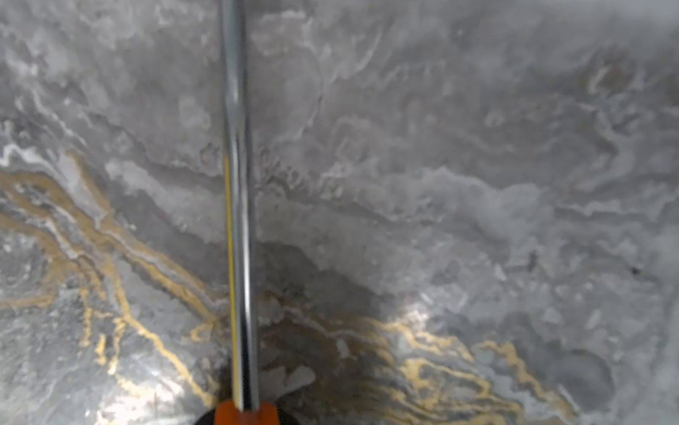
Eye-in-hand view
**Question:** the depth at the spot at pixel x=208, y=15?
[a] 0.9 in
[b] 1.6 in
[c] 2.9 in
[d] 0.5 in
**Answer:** c

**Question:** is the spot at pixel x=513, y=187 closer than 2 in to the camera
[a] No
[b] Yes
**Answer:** a

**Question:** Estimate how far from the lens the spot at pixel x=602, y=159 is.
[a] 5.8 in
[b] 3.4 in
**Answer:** b

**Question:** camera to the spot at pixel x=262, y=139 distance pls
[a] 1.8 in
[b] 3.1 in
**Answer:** b

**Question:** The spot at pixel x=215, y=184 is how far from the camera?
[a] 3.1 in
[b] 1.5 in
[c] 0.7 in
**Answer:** a

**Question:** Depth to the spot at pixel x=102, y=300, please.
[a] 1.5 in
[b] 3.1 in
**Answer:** b

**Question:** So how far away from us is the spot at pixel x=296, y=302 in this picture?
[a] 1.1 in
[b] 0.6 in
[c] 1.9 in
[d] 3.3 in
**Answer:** d

